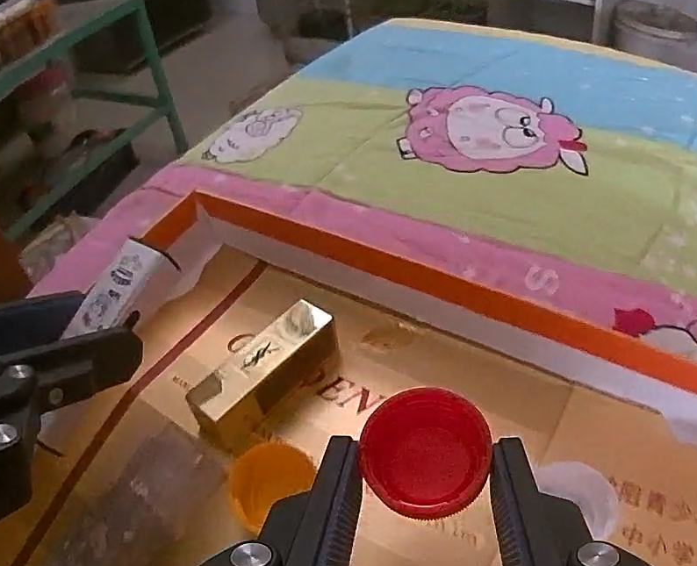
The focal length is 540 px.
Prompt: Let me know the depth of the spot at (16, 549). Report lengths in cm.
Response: The depth of the spot at (16, 549) is 16.9 centimeters.

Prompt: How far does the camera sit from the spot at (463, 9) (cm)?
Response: The spot at (463, 9) lies at roughly 160.1 centimeters from the camera.

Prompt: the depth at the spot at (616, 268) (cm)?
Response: The range from the camera to the spot at (616, 268) is 22.3 centimeters.

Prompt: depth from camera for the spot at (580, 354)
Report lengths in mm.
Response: From the lens, the spot at (580, 354) is about 173 millimeters away.

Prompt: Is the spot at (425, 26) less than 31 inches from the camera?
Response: Yes.

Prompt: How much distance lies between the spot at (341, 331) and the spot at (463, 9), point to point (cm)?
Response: A straight line from the spot at (341, 331) to the spot at (463, 9) would be 170.3 centimeters long.

